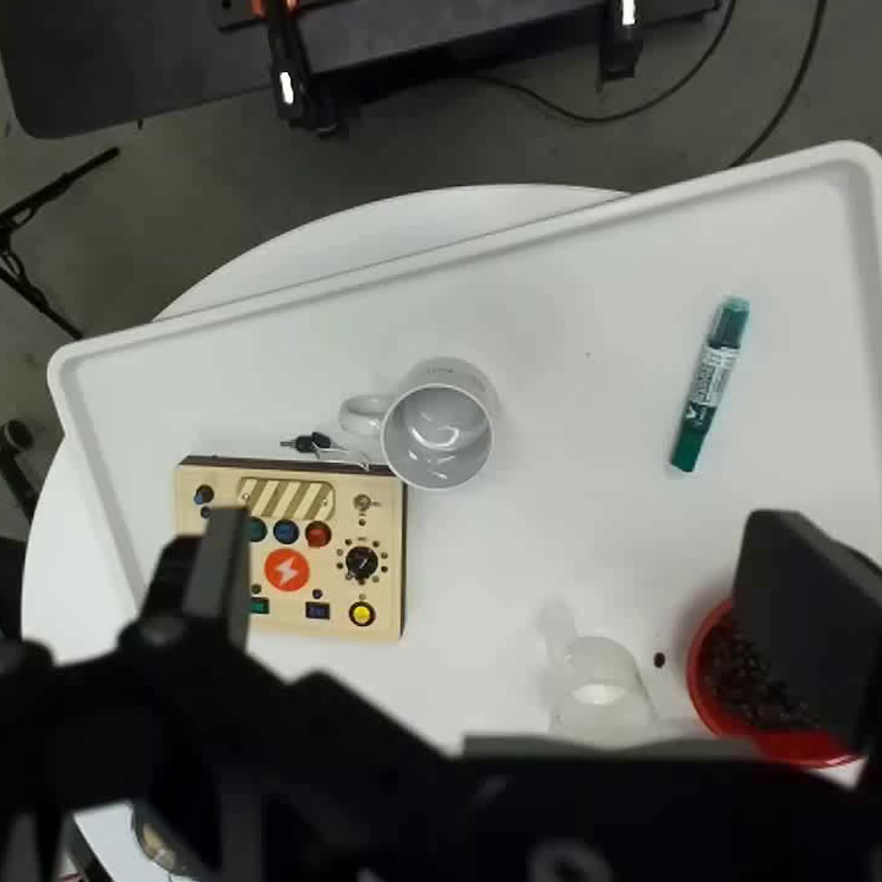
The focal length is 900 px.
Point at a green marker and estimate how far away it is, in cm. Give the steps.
Pixel: (711, 386)
Endpoints: (677, 468), (739, 299)
Apparent size = √((739 − 677)² + (468 − 299)²) = 180 px
True size ≈ 13.5 cm
Distance = focal length × true size ÷ apparent size = 900 × 13.5 ÷ 180 = 67.5 cm
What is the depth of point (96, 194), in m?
1.61
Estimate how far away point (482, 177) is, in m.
1.45
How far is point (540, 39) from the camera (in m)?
1.33
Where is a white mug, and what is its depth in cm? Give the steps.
Pixel: (441, 424)
Endpoints: (383, 453), (494, 398)
Apparent size = √((494 − 383)² + (453 − 398)²) = 124 px
True size ≈ 9.2 cm
Distance = focal length × true size ÷ apparent size = 900 × 9.2 ÷ 124 = 66.8 cm
